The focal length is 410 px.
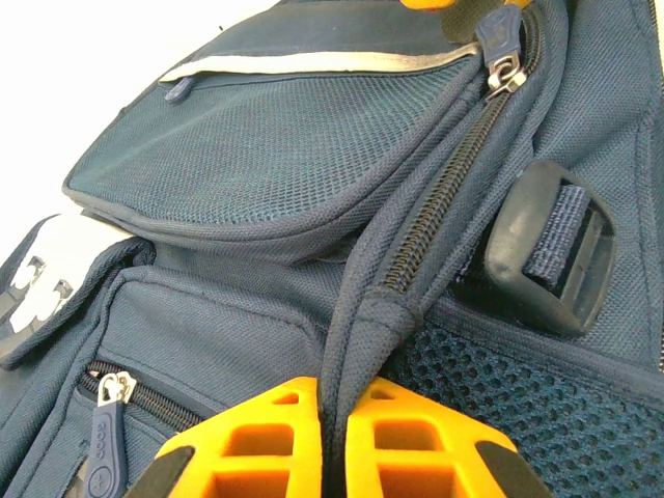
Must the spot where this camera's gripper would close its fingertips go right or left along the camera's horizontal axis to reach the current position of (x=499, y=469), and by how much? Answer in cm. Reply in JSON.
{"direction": "right", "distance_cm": 2.2}

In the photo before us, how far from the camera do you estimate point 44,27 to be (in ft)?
1.55

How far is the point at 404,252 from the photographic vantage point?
0.09m

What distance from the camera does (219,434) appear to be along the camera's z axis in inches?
2.63

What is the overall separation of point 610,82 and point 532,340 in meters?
0.08

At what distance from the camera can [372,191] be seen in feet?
0.38

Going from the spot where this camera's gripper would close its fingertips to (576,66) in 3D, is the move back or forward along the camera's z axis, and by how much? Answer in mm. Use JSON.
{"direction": "forward", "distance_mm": 30}

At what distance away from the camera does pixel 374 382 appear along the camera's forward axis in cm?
8.5

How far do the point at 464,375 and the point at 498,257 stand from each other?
0.110 ft

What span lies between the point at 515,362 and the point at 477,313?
0.050ft

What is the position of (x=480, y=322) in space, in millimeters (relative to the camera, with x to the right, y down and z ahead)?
(40, 19, 106)

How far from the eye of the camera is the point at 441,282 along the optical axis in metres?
0.09

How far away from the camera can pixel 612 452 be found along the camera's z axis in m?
0.09

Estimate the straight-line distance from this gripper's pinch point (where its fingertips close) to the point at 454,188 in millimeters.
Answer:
58

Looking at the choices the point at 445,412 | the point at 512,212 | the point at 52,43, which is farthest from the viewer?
the point at 52,43

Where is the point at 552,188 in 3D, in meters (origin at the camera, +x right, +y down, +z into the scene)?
(0.057, -0.016, 0.103)

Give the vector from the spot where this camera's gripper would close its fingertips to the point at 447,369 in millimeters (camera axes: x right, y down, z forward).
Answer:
(30, -2, 15)

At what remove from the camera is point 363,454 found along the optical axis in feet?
0.20

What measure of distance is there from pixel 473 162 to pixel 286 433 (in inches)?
3.12

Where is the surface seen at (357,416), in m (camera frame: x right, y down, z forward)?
(0.005, 0.029, 0.071)

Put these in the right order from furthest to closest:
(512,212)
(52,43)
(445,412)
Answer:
(52,43) → (512,212) → (445,412)

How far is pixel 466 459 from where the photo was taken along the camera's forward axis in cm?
5.9

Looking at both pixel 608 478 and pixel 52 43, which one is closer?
pixel 608 478

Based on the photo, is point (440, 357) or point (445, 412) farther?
point (440, 357)

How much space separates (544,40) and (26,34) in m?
0.56

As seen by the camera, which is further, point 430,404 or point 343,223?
point 343,223
